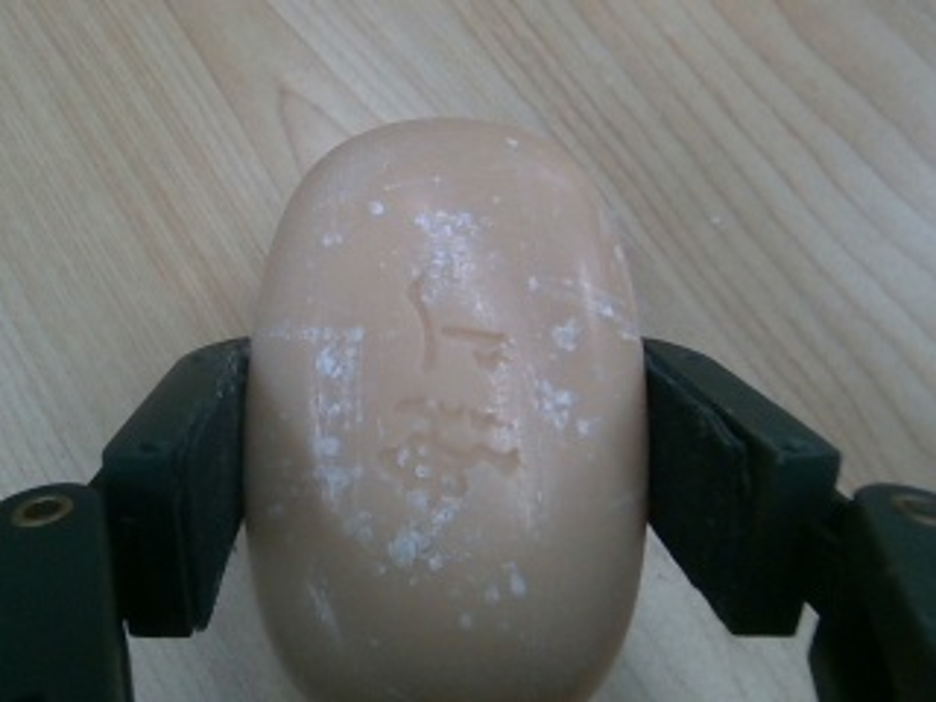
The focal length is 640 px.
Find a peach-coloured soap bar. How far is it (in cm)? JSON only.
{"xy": [446, 448], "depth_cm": 6.9}
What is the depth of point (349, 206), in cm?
7.8
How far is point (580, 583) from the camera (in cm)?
6.9
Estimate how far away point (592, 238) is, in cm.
7.9
